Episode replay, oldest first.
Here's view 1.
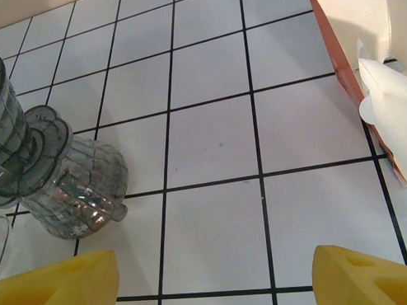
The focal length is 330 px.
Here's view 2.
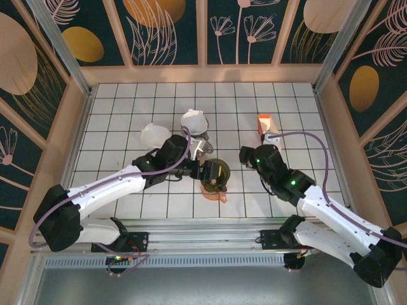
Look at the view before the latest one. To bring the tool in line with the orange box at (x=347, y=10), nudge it right.
